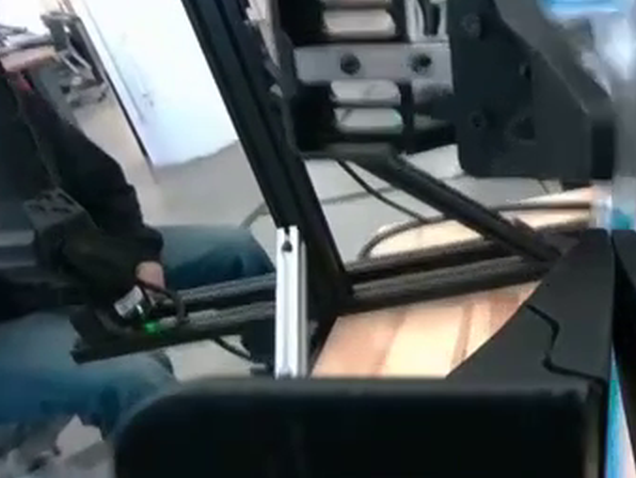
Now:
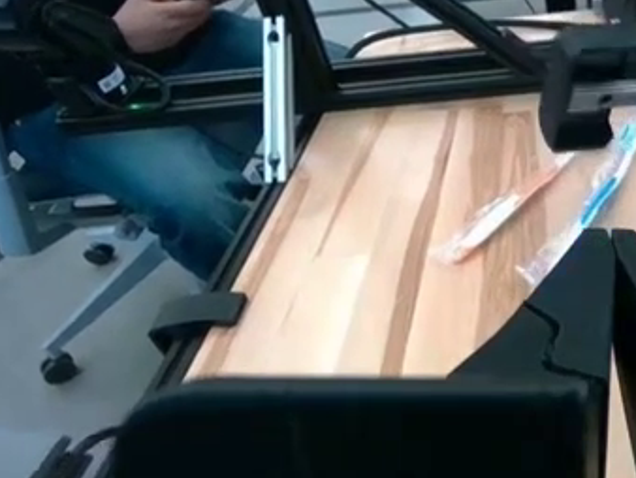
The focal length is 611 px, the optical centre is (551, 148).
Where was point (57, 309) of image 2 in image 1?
out of view
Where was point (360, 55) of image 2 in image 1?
[373, 253]
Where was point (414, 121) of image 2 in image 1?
[430, 318]
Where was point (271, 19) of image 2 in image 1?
[285, 230]
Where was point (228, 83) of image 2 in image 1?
[242, 294]
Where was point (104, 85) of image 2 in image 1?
[120, 307]
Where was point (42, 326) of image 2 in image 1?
out of view
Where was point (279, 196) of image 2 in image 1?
hidden
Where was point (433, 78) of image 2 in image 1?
[446, 272]
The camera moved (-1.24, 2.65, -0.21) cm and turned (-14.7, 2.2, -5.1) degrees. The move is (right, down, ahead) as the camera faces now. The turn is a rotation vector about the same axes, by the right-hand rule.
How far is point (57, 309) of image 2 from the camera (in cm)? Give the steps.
Match in image 1: out of view, so can't triangulate
Depth by eye ≈ 152.3 cm
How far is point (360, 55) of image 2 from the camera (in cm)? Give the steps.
Match in image 1: (373, 253)
Lens distortion: small
With the camera's turn undone = (373, 253) rotated by (14.7, -2.2, 5.1) degrees = (347, 78)
Parallax in y = 78 − 55 = 23 px
Pixels from centre = 78 − 148 = -70 px
Depth = (focal length × move down − pixels from centre × move ahead) / parallax = (611 × 2.65 − (-70) × (-0.21)) / 23 = (1619.15 − 14.7) / 23 = 1604.45 / 23 = 69.8 cm
